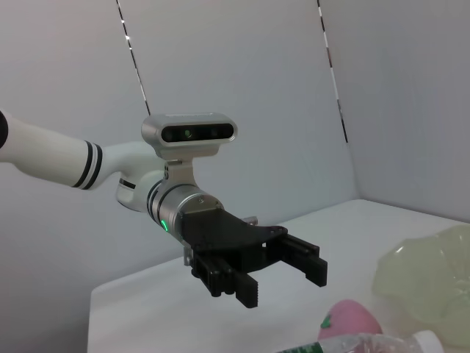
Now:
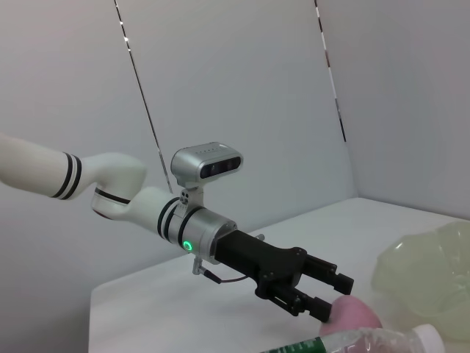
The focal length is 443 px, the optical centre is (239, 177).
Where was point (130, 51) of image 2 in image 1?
[131, 50]
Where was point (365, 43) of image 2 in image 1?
[368, 43]
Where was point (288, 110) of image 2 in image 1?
[290, 110]
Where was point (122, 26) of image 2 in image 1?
[123, 24]
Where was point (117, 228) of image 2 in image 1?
[117, 228]
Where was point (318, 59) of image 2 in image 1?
[320, 59]
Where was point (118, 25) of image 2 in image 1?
[119, 23]
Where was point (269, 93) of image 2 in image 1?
[270, 93]
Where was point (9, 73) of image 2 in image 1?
[8, 71]
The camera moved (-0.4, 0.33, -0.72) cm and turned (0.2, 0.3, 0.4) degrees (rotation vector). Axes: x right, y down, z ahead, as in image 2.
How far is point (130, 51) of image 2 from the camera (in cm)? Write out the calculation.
Same point in image 1: (131, 50)
Lens distortion: small
Without the rotation = (131, 50) rotated by (-0.2, -0.3, -0.4) degrees = (128, 52)
Parallax in x = 128 - 130 = -2 px, too small to triangulate
Estimated depth ≈ 84.0 cm
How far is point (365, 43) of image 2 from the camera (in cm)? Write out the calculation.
Same point in image 1: (368, 43)
Lens distortion: small
Without the rotation = (368, 43) rotated by (-0.2, -0.3, -0.4) degrees = (364, 44)
Parallax in x = 364 - 365 = -1 px, too small to triangulate
Estimated depth ≈ 80.9 cm
